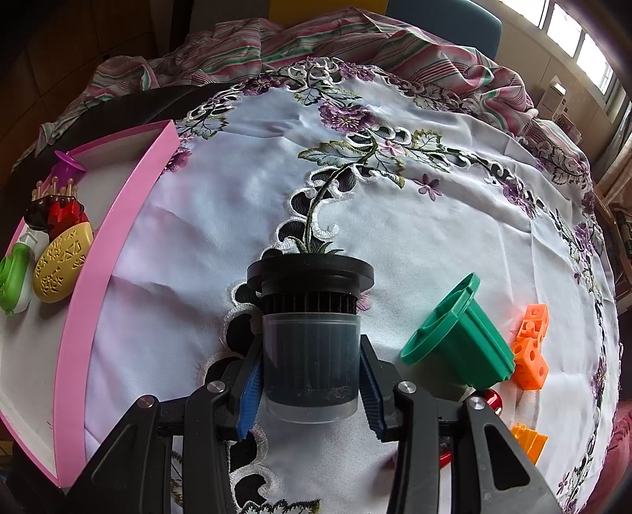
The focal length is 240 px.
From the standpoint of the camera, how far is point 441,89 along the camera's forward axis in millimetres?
266

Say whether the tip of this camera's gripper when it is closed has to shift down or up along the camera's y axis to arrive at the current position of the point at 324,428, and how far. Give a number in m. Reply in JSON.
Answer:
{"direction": "down", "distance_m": 0.042}

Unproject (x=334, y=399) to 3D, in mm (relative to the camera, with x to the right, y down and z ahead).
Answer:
(9, 47, 84)

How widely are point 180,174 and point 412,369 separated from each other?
22.6 cm

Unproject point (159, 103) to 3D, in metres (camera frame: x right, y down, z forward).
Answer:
(-0.242, -0.277, 0.259)

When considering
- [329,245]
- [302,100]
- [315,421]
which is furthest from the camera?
[302,100]

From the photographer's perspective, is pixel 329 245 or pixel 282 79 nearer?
pixel 329 245

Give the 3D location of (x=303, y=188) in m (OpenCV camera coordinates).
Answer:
(-0.005, -0.066, 0.174)

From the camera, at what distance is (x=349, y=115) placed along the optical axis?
0.749 ft

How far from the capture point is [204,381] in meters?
0.112

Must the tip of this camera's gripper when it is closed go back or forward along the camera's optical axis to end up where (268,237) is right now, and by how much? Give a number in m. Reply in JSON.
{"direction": "forward", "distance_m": 0.024}

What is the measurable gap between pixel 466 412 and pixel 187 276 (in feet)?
0.507

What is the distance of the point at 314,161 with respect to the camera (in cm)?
18.8

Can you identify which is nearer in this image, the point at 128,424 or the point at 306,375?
the point at 128,424

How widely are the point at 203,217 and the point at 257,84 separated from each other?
0.785 ft

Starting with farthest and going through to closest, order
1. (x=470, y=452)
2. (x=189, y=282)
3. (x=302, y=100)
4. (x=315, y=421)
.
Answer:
(x=302, y=100) → (x=189, y=282) → (x=315, y=421) → (x=470, y=452)

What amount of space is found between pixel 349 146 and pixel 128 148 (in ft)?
0.743

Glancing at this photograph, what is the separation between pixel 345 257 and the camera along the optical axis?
0.303 ft

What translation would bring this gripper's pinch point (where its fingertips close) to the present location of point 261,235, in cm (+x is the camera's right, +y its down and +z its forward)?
(-3.3, -6.3, 2.4)

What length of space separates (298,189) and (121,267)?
14.1 centimetres

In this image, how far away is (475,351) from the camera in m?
0.101

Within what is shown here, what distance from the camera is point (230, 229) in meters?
0.154

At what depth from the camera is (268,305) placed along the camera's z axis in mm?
100

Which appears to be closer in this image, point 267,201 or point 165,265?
point 165,265

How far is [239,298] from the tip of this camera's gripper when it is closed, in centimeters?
4.8

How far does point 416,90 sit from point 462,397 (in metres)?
0.421

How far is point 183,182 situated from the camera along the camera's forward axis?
0.169 metres
